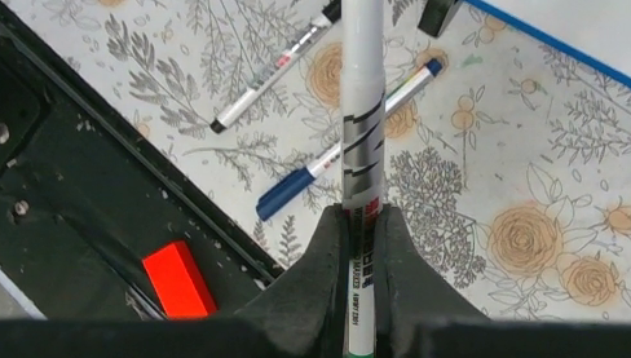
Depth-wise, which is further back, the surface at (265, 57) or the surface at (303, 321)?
The surface at (265, 57) is the more distant one.
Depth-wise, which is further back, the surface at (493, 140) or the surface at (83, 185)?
The surface at (83, 185) is the more distant one.
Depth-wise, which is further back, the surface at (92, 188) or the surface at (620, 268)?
The surface at (92, 188) is the more distant one.
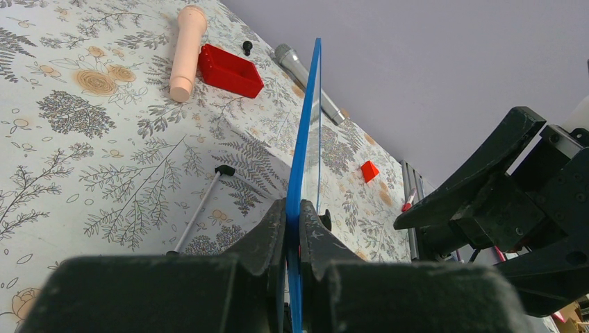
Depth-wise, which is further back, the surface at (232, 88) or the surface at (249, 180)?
The surface at (232, 88) is the more distant one.
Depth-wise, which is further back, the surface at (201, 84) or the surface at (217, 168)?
The surface at (201, 84) is the more distant one.
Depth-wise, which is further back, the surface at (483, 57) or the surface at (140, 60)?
The surface at (483, 57) is the more distant one.
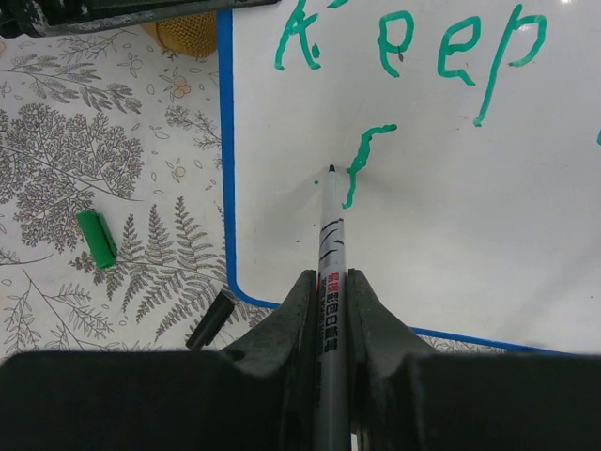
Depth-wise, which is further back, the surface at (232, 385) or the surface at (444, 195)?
The surface at (444, 195) is the more distant one.
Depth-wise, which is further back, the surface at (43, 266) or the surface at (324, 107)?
The surface at (43, 266) is the more distant one.
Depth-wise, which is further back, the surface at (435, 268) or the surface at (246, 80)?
The surface at (435, 268) is the more distant one.
